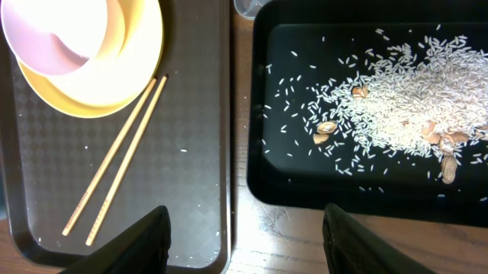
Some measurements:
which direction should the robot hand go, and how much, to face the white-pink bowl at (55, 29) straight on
left: 21.7 cm / up: 6.6 cm
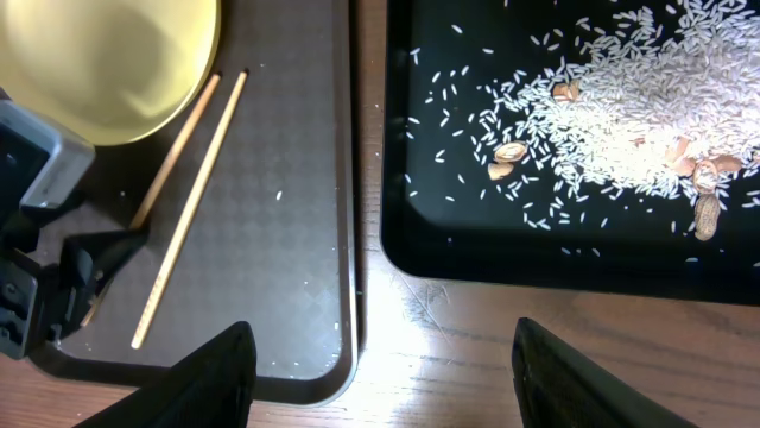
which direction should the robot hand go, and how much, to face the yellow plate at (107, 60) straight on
left: 19.5 cm / up: 5.7 cm
